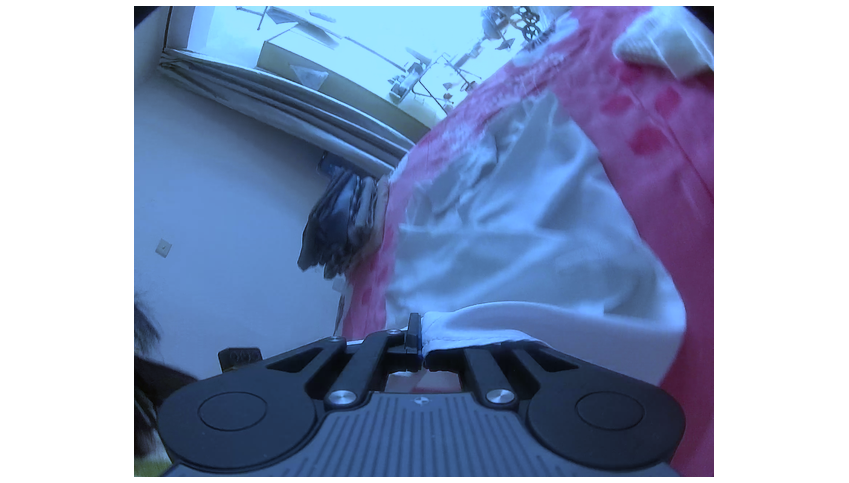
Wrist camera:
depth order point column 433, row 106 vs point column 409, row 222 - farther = point column 433, row 106
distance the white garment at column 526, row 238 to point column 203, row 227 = 4.8 feet
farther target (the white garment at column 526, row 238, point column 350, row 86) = point column 350, row 86
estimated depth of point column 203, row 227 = 3.5 feet
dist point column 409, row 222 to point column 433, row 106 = 6.3 feet
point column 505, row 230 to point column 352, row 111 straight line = 5.2 feet
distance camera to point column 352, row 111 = 5.0 feet
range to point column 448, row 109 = 6.7 feet
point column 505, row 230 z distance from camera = 1.0 feet
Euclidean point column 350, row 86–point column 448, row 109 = 2.8 feet
